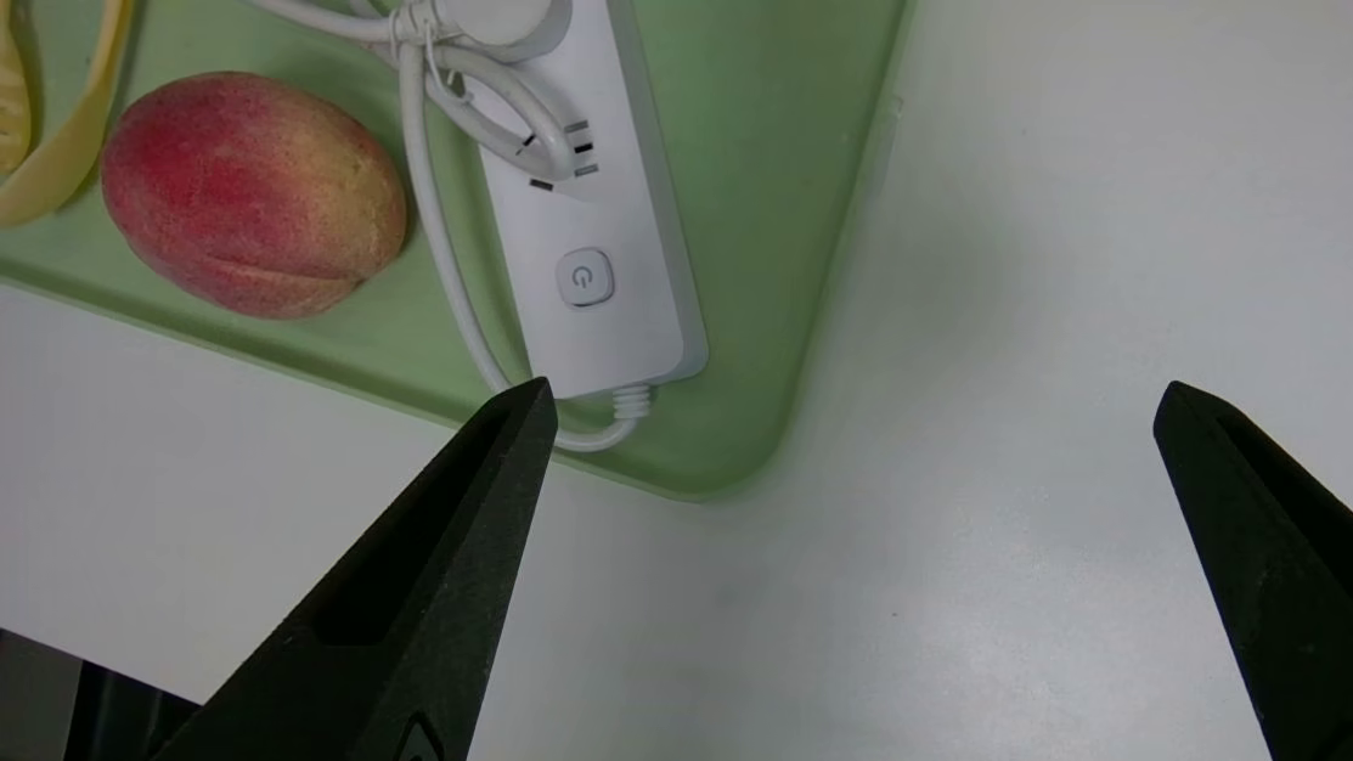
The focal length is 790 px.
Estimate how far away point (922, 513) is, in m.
0.26
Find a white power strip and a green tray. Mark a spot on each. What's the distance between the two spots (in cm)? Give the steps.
White power strip: pixel (591, 229), depth ≈ 23.0 cm
Green tray: pixel (770, 68), depth ≈ 24.8 cm
Difference across the image ≈ 7.6 cm
Depth difference = 24.8 - 23.0 = 1.8 cm
Total distance = √(difference across the image² + depth difference²) = √(7.6² + 1.8²) = 7.8 cm
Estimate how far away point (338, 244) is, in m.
0.23
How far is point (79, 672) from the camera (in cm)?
44.0
